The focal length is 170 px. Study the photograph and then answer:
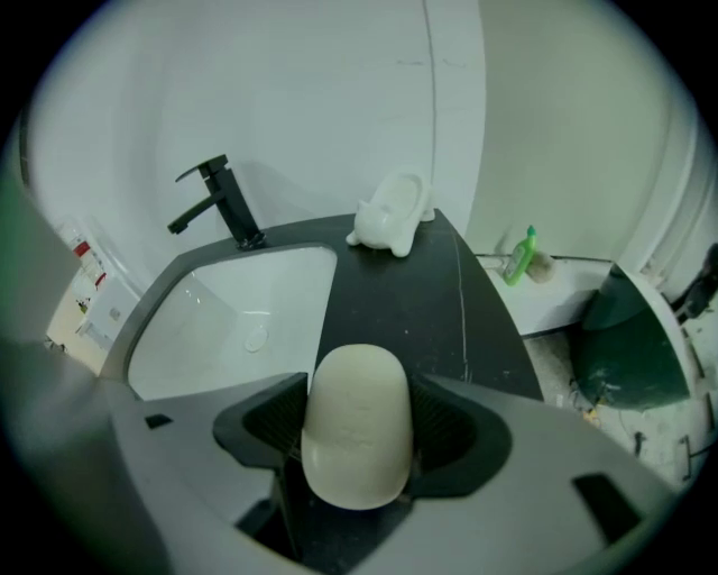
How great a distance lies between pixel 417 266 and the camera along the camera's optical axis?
0.643 feet

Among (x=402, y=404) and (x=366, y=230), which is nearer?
(x=402, y=404)

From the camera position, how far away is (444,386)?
0.065 metres

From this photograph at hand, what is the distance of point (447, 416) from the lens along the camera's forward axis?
2.08 inches

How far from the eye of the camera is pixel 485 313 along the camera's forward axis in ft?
0.461

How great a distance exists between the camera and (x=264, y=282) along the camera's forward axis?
0.310 meters

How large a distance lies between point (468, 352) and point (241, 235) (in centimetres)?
40.3

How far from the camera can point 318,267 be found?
28.0 centimetres

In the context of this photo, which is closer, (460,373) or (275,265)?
(460,373)

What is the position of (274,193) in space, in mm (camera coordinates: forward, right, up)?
(298, -175, 192)

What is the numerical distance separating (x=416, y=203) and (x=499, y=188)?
45.0 centimetres

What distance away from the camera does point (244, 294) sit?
0.326 m

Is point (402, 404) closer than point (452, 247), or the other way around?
point (402, 404)

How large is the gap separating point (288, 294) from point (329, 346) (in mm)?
202

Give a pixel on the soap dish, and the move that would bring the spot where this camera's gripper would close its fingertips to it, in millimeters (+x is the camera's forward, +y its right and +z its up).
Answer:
[392,219], offset (87, 45, 135)

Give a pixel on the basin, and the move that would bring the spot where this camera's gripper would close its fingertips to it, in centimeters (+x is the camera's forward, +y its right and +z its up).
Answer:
[237, 309], offset (23.4, -27.8, 0.3)

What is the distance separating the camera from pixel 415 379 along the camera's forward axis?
0.082 m

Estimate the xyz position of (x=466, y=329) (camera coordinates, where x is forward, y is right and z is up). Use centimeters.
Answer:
(13.4, 9.4, -3.7)

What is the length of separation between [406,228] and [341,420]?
0.204 metres
